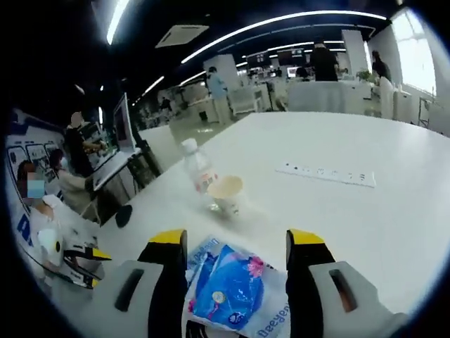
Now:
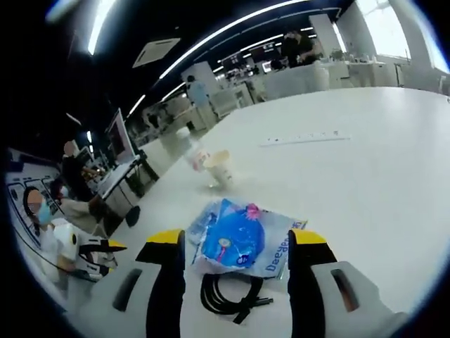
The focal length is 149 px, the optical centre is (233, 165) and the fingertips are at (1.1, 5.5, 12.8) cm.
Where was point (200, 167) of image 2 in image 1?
[203, 190]
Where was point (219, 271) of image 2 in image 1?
[209, 324]
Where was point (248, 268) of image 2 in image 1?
[240, 330]
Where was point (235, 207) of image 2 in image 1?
[237, 255]
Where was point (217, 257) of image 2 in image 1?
[209, 314]
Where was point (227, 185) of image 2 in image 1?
[232, 217]
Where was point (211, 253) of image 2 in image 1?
[203, 311]
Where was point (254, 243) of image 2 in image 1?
[252, 302]
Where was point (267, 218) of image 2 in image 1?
[270, 277]
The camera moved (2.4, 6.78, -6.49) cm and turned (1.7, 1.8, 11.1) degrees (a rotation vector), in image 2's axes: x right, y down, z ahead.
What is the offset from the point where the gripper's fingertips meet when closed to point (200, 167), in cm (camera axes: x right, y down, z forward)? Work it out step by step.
Same point in image 1: (203, 190)
Lens distortion: small
With the camera's turn undone = (203, 190) rotated by (-1.7, -1.8, -11.1) degrees = (204, 201)
Disparity in y = 201 - 167 = 34 px
Pixels from centre = 201 - 165 = 36 px
Depth = (focal length · move down - pixels from centre · move ahead) / disparity = (149 · 6.78 - 36 · (-6.49)) / 34 = (1010.22 - (-233.64)) / 34 = 1243.86 / 34 = 36.6 cm
Right of the camera ≈ -8.1 cm
Down from the camera ≈ 0.7 cm
Offset = (right, down, depth) - fingertips = (-8.1, 0.7, 36.6) - (1.1, 5.5, 12.8) = (-9.2, -4.8, 23.8) cm
Between the fingers? no
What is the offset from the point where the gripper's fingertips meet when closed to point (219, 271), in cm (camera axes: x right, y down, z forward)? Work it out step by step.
Same point in image 1: (209, 324)
Lens distortion: too large to triangulate
Estimated depth ≈ 16.3 cm
Right of the camera ≈ -1.8 cm
Down from the camera ≈ 14.3 cm
Offset = (right, down, depth) - fingertips = (-1.8, 14.3, 16.3) - (1.1, 5.5, 12.8) = (-2.9, 8.8, 3.5) cm
Between the fingers? no
